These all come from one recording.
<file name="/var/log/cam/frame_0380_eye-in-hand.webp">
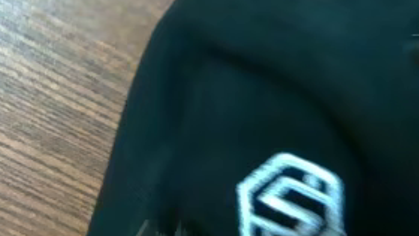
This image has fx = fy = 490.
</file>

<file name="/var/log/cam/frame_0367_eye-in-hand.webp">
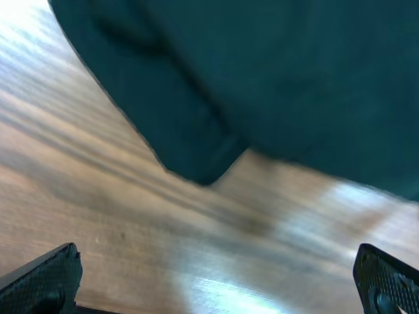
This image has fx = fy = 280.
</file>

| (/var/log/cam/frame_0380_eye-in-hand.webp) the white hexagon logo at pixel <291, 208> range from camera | 0.128 m |
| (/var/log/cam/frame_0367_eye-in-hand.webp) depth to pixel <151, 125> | 0.214 m |
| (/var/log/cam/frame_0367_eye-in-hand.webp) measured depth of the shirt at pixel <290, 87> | 0.236 m |
